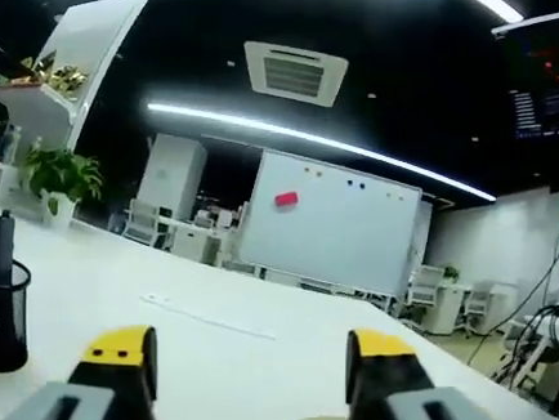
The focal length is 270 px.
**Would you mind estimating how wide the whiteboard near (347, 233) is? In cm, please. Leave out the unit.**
57.2

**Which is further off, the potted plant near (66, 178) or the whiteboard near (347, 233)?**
whiteboard

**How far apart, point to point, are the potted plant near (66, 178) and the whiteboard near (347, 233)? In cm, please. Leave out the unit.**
126.3

